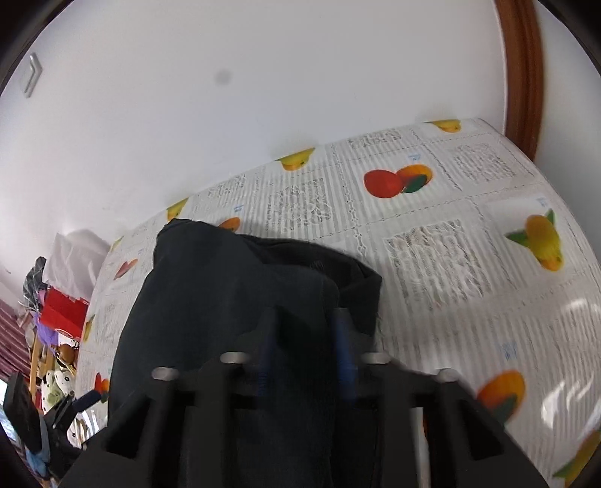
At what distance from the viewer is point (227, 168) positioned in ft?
1.202

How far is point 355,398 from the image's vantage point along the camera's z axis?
2.42 inches

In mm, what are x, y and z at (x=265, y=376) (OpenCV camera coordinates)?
(-13, 40, 70)

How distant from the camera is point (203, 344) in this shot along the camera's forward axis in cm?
13.7

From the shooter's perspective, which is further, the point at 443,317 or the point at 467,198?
the point at 467,198

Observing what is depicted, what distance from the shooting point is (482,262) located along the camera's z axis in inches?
5.96

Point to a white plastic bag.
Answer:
(75, 251)

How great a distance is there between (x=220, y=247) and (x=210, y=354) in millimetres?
88

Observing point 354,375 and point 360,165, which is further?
point 360,165

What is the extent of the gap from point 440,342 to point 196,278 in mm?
189

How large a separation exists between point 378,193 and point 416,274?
4.19 inches

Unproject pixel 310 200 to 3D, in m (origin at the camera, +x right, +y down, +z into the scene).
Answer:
(0.008, -0.065, 0.269)

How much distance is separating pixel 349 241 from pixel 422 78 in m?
0.287

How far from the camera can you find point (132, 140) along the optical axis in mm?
289

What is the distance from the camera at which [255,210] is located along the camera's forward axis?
0.972ft

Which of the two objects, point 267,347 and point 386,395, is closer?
point 386,395

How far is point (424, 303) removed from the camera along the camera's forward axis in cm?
15.6

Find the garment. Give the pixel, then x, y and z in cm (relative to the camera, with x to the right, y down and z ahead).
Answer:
(225, 300), at (-5.2, 3.1, 15.1)

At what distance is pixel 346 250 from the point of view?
0.209 m
